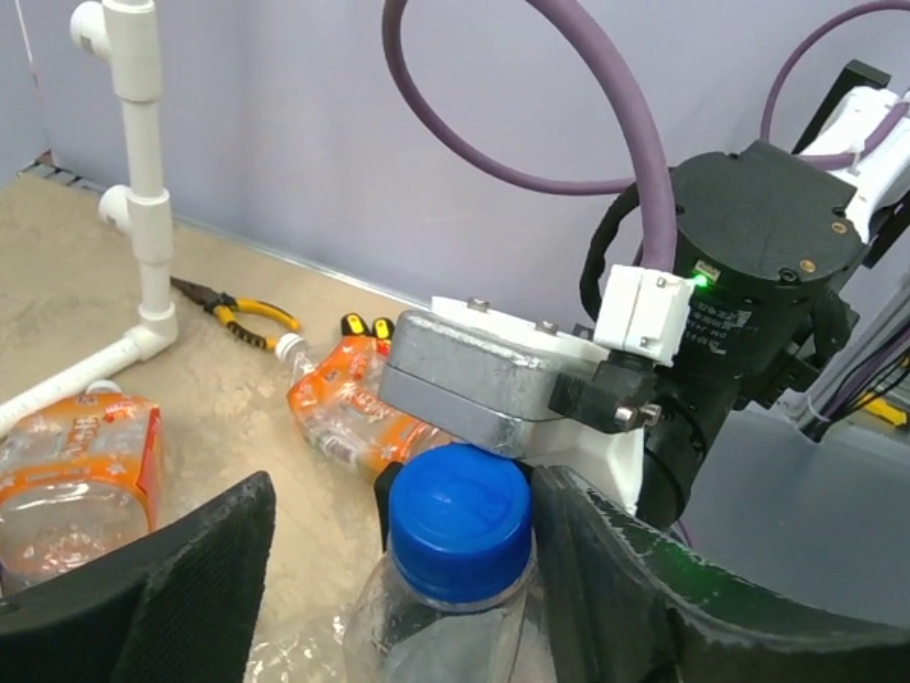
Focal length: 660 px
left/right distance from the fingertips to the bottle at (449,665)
The arm's lateral step to align the jaws with the bottle at (449,665) is 0.008 meters right.

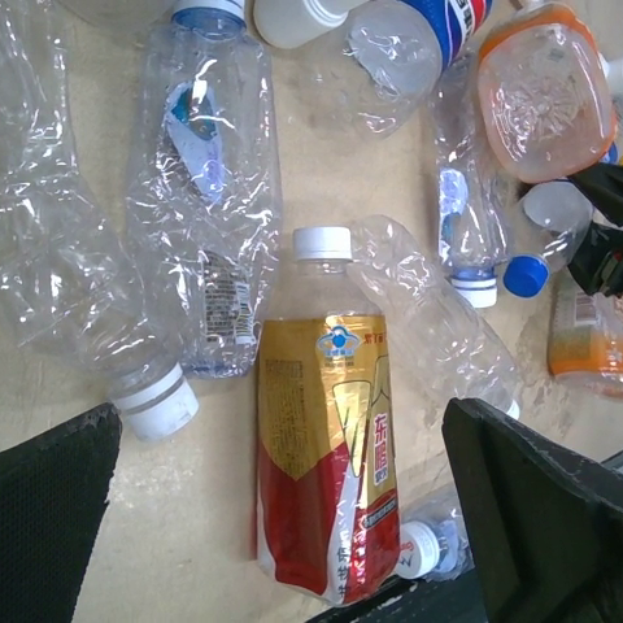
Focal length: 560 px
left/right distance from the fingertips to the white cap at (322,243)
The arm's lateral step to align the jaws with the white cap at (322,243) is 0.009 meters right.

